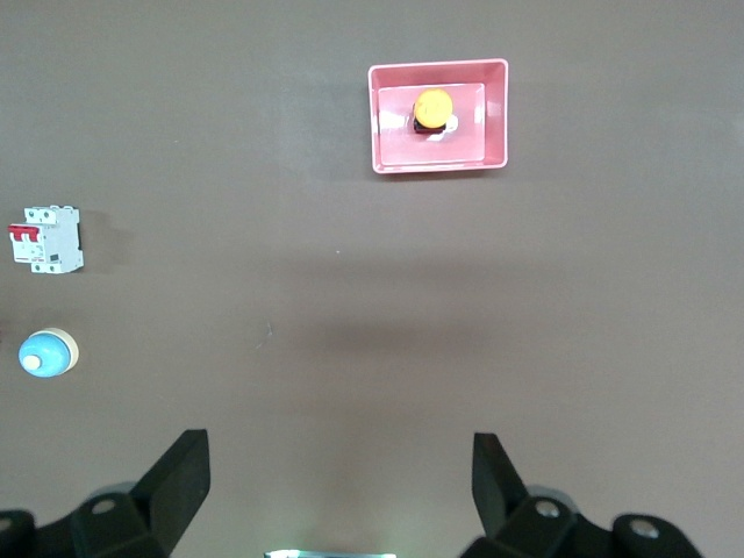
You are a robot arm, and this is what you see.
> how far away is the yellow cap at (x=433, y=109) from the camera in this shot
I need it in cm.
Approx. 45.7 centimeters
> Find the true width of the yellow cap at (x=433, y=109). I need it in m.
Approx. 0.037 meters
